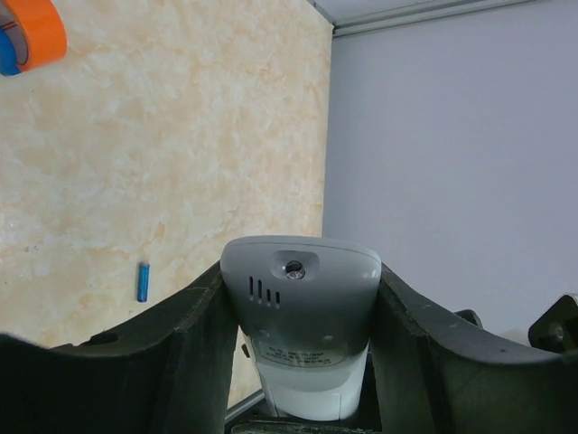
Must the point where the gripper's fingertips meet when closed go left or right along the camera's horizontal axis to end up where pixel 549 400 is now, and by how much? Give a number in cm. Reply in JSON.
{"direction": "right", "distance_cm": 2.7}

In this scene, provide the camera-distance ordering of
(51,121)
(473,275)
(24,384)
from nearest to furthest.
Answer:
(24,384) → (51,121) → (473,275)

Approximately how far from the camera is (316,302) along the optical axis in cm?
11.5

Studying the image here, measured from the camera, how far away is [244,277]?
0.381 feet

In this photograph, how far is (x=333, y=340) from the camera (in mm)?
124

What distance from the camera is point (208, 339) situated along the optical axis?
0.104 m

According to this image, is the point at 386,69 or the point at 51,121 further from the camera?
the point at 386,69

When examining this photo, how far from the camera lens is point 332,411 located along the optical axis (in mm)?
160

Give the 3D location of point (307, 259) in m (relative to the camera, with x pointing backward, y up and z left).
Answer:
(-0.113, -0.012, -0.005)

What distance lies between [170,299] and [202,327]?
1.2 centimetres

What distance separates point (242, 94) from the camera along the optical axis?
586 millimetres

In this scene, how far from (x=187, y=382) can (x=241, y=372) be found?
0.581 metres

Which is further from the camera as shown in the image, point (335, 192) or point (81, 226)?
point (335, 192)

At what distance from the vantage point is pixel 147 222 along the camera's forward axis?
45.7 cm

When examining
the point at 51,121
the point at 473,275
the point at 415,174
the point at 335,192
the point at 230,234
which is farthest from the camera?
the point at 335,192

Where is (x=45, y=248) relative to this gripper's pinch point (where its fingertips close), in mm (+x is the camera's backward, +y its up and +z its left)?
(-213, -9, 228)

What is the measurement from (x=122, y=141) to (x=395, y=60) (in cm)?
62.4

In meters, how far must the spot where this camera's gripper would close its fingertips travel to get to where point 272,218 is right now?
0.526

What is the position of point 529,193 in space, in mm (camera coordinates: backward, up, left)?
(-689, 42, -437)

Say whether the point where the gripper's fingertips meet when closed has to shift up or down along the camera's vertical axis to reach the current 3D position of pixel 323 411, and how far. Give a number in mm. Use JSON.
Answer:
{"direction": "down", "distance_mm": 60}

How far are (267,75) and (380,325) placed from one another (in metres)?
0.582

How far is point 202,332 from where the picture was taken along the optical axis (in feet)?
0.318

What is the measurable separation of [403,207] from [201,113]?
0.474 meters

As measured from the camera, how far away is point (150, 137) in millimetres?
452

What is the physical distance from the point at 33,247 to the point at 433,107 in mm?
719

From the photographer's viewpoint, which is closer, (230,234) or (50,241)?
(50,241)

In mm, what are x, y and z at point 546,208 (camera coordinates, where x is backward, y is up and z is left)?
(-674, 15, -459)
